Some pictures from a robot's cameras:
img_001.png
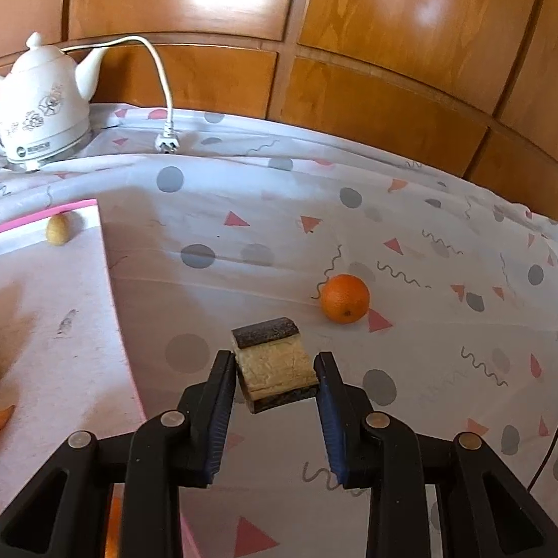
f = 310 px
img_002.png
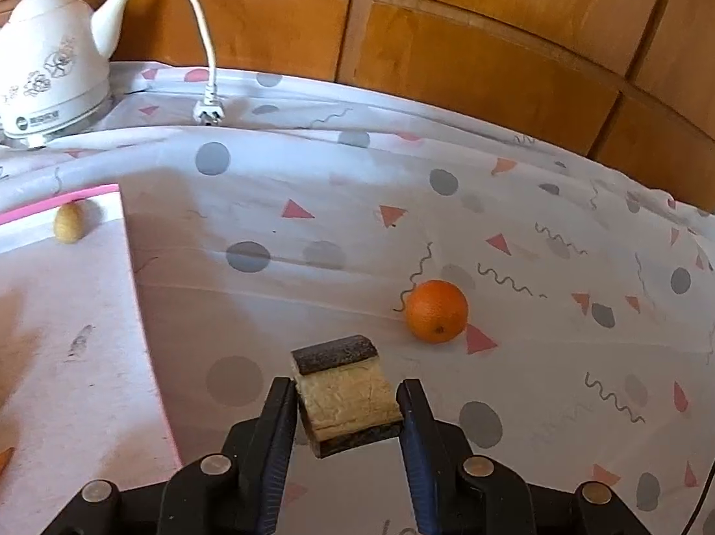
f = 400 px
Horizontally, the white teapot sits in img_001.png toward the left.
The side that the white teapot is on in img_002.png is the left.
